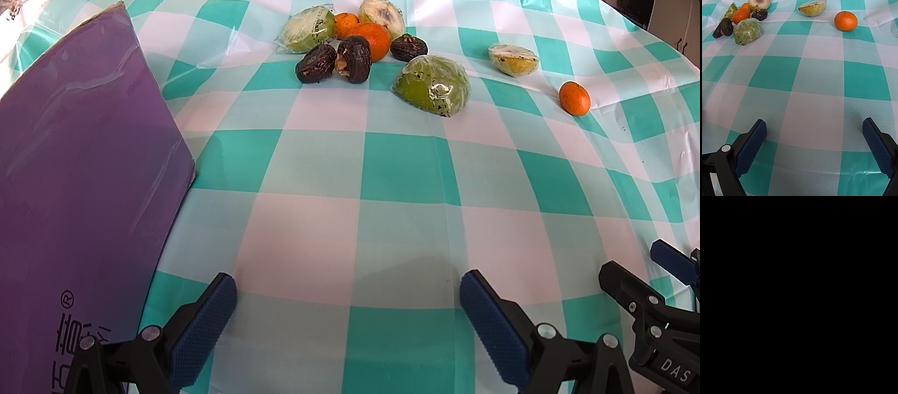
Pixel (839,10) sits 24.1 cm from the camera.
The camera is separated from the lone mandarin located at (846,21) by 18.0 cm.
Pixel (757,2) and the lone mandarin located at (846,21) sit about 24.7 cm from each other.
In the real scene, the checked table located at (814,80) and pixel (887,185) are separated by 13.5 cm, point to point.
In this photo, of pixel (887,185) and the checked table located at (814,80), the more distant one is the checked table located at (814,80).
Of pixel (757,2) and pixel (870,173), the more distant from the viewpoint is pixel (757,2).
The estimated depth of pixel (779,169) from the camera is 10.4 cm.
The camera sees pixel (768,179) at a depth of 9.9 cm.
